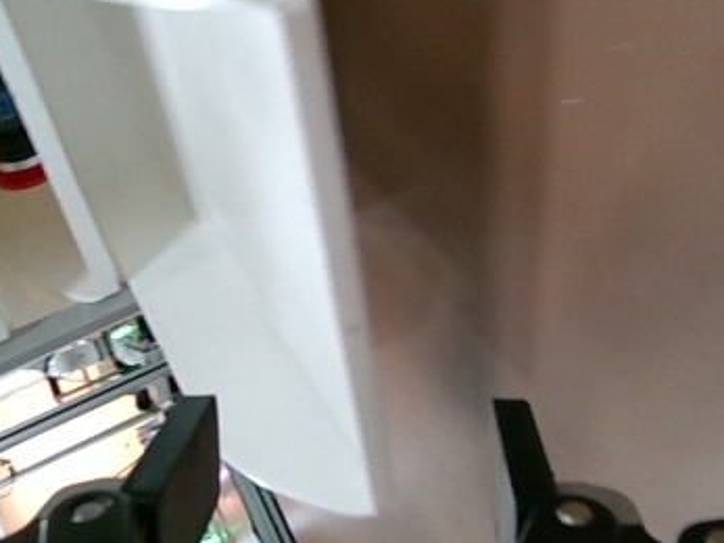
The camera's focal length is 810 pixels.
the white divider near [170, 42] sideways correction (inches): left by 4.2
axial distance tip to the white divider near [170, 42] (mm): 252
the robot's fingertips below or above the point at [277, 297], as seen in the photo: below
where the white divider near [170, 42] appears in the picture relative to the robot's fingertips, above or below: above
